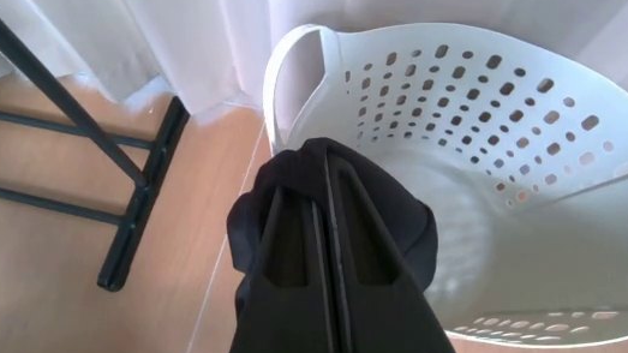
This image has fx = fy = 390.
Operator: I need to know which of the spot at pixel (155, 337) and the spot at pixel (267, 31) is farther from the camera.
Robot: the spot at pixel (155, 337)
Operator: distance camera the spot at pixel (229, 137)
[centimetres]
Robot: about 81.4 centimeters
Operator: I need to know which of the spot at pixel (482, 318) and the spot at pixel (210, 276) is farther from the camera.
Robot: the spot at pixel (210, 276)
Operator: How much distance separates the camera from the spot at pixel (470, 61), in centimetres?
Robot: about 55.0 centimeters
Operator: Distance of the spot at pixel (193, 225) from camera < 100 centimeters?
Robot: yes
